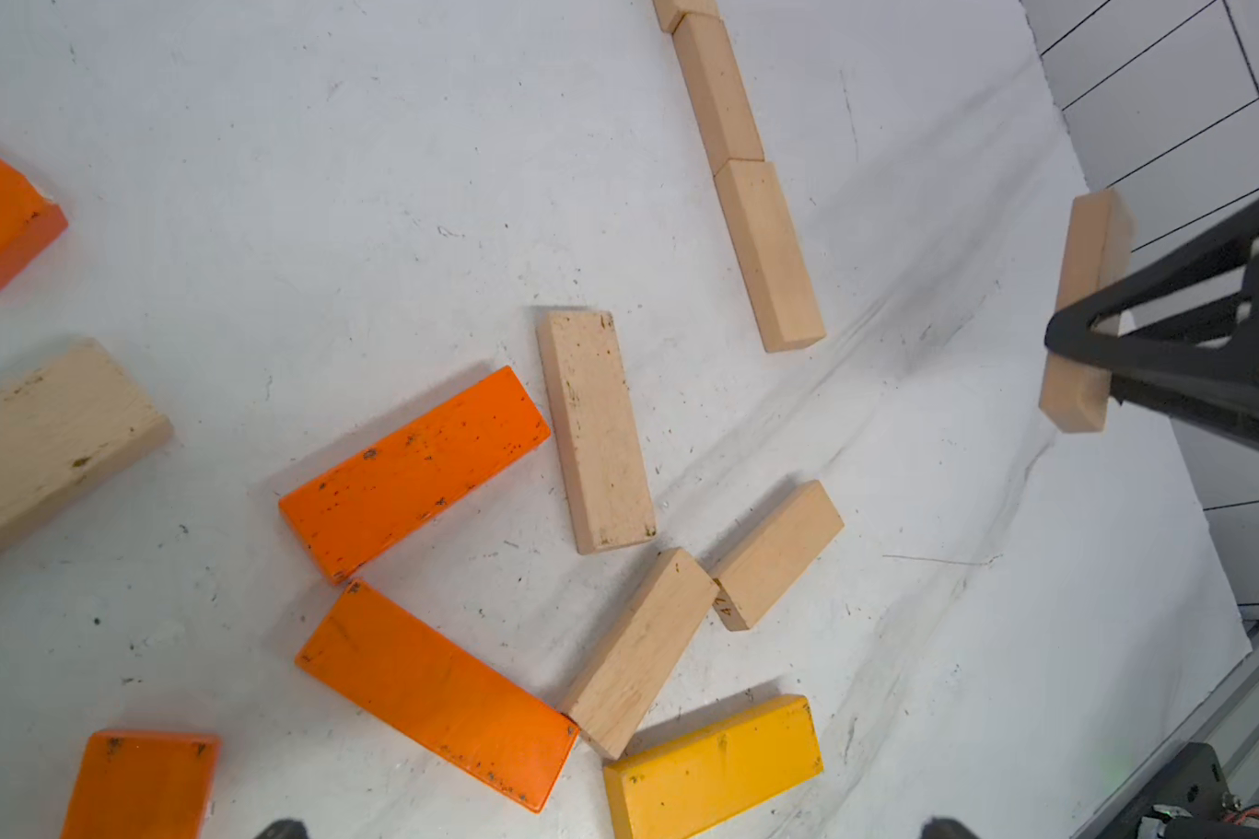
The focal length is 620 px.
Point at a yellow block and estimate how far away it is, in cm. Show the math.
Position in the image: (726, 767)
Opposite edges: (696, 732), (730, 817)
Span in pixels = sqrt((730 - 696)**2 + (817 - 732)**2) = 92 px
Real span ~ 3.2 cm
Depth = focal length * real span / span in pixels = 620 * 3.2 / 92 = 21.6 cm
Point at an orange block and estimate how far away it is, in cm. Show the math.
Position in the image: (376, 652)
Opposite edges: (324, 620), (558, 776)
Span in pixels = sqrt((558 - 324)**2 + (776 - 620)**2) = 281 px
Real span ~ 8.8 cm
Depth = focal length * real span / span in pixels = 620 * 8.8 / 281 = 19.4 cm
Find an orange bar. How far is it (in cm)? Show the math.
Position in the image: (394, 487)
Opposite edges: (305, 545), (525, 391)
Span in pixels = sqrt((525 - 305)**2 + (545 - 391)**2) = 269 px
Real span ~ 8.9 cm
Depth = focal length * real span / span in pixels = 620 * 8.9 / 269 = 20.5 cm
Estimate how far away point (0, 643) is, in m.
0.162
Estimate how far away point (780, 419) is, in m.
0.300
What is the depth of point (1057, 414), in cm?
25.3
